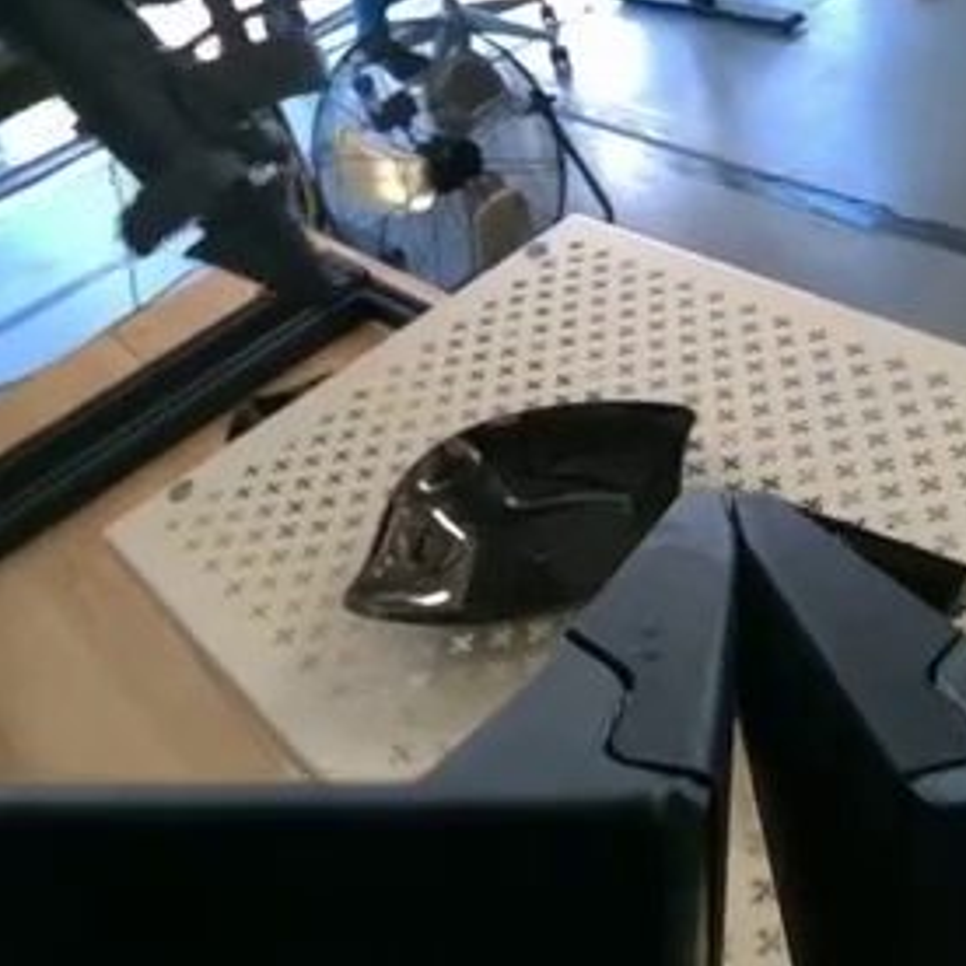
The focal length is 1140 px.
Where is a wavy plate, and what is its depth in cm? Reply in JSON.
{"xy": [516, 505], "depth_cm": 32.1}
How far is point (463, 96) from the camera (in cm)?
232.9
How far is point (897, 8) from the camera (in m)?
3.169
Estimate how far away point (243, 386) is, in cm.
72.2
